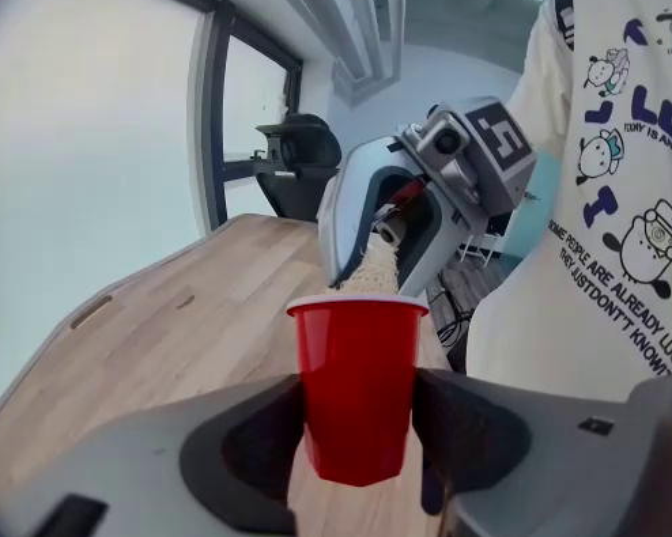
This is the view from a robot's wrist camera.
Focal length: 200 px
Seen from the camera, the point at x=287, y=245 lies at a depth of 61.6 centimeters.
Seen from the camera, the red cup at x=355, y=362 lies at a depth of 7.0 centimeters.
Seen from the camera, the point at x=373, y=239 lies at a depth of 10.8 centimeters.
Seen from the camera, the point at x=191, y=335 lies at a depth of 30.4 centimeters.
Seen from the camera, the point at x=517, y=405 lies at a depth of 3.7 centimeters.
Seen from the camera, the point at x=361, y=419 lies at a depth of 6.7 centimeters.
